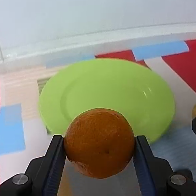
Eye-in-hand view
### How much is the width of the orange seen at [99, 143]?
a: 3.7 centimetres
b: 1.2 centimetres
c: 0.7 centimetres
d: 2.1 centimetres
a

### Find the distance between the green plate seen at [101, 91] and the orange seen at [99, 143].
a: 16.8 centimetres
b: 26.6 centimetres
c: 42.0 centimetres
b

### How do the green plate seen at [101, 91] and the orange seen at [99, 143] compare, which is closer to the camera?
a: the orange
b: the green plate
a

